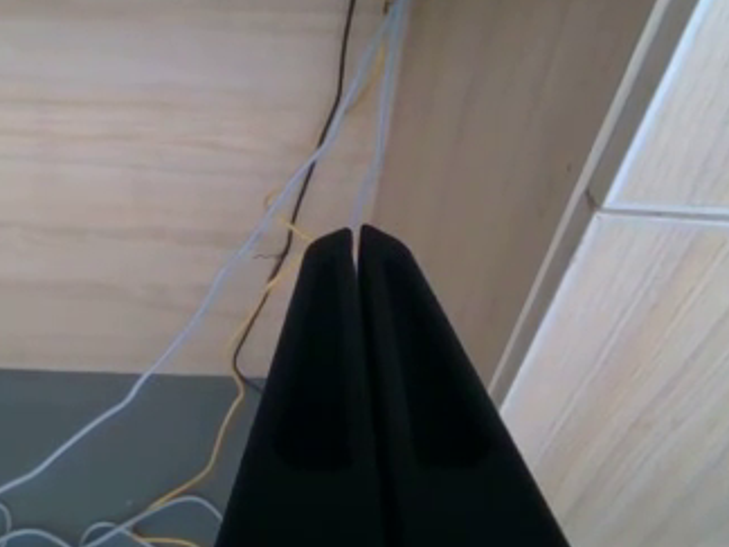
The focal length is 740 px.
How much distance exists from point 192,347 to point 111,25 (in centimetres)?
51.6

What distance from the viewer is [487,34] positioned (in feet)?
1.679

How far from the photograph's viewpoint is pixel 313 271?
9.5 cm

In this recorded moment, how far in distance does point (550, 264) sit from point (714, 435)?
0.167m

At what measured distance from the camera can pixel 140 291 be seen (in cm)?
102.5

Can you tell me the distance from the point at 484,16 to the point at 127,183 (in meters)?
0.535

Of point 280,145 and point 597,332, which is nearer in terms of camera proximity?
point 597,332

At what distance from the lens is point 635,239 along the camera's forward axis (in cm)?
36.3

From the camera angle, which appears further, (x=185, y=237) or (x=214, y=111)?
(x=185, y=237)

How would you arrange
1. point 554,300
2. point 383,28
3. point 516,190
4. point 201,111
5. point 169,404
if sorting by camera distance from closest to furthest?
point 554,300 → point 516,190 → point 383,28 → point 201,111 → point 169,404

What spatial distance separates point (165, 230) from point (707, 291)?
71.4cm

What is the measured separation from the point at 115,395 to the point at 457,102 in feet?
2.512

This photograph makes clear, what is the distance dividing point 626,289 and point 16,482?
3.043ft

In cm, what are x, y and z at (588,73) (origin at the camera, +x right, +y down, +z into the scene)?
(10.2, -9.2, 35.9)

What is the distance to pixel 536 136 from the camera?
415mm

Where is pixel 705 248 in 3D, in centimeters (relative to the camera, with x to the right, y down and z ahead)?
(15.9, -1.1, 36.9)

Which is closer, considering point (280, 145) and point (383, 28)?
point (383, 28)

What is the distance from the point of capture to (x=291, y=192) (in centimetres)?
90.8

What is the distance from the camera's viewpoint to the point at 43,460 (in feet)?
3.375

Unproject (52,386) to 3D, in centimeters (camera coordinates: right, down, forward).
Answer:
(-48.3, 17.5, 110.2)

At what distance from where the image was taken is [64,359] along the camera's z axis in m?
1.122

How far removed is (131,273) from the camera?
100.3cm

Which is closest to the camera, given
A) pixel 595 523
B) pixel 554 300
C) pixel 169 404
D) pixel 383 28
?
pixel 554 300
